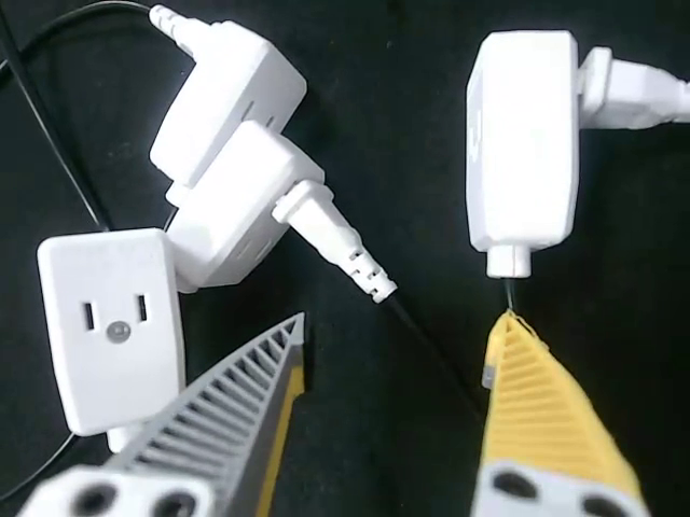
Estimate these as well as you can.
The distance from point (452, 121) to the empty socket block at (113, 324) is 10.8 cm.
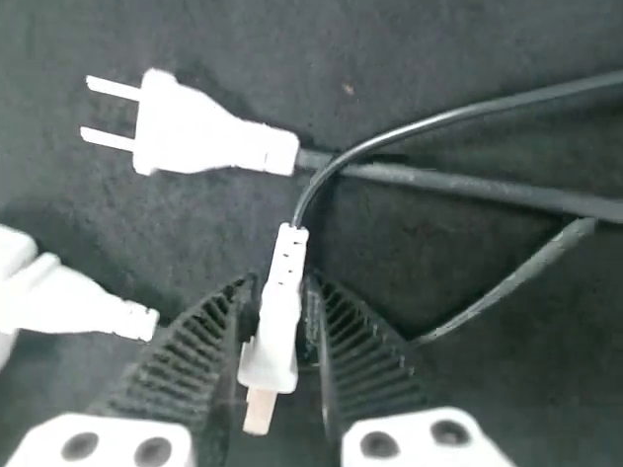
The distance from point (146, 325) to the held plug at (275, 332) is 4.2 cm.
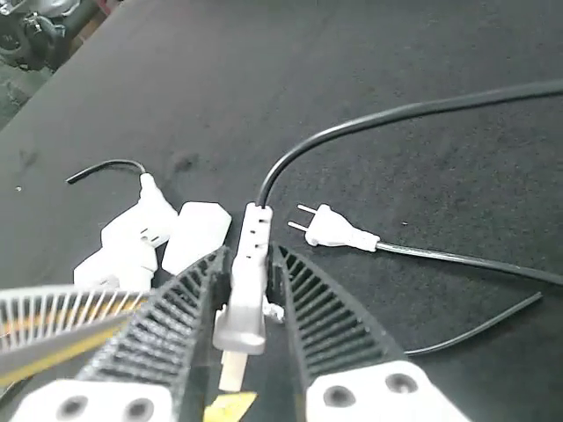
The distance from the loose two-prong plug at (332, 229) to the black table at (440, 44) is 16.8 cm.
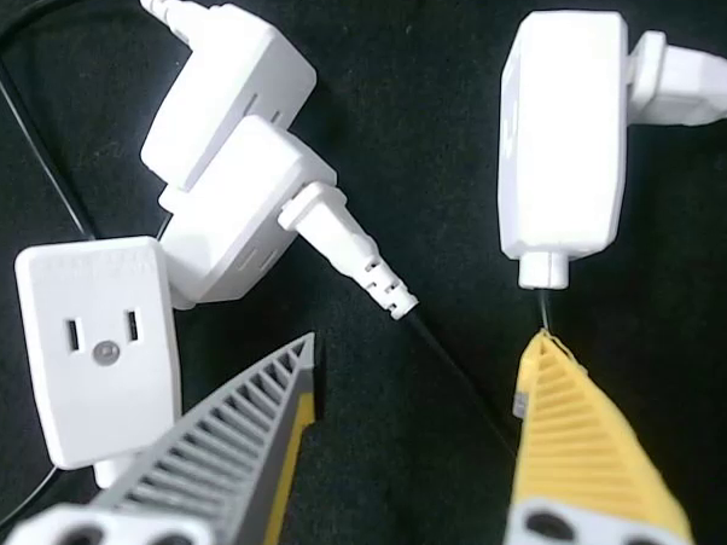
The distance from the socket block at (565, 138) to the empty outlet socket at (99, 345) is 10.6 cm.
